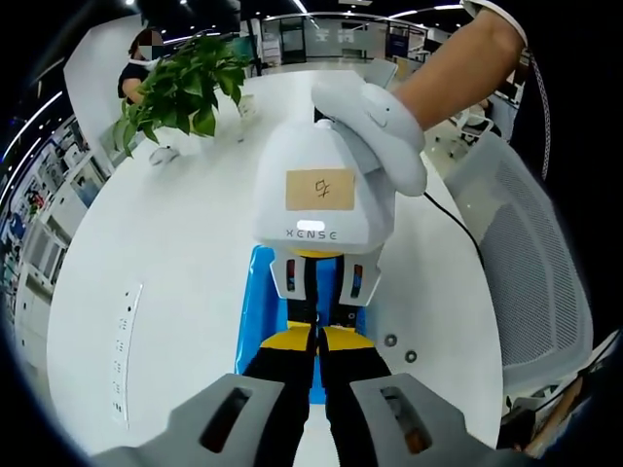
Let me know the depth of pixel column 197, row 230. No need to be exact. 321mm
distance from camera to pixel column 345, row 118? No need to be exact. 72mm
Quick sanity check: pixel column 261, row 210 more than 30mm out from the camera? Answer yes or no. Yes
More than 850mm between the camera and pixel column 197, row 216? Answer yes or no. No
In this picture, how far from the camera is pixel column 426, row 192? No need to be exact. 353mm
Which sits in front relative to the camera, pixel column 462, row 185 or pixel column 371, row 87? Pixel column 371, row 87
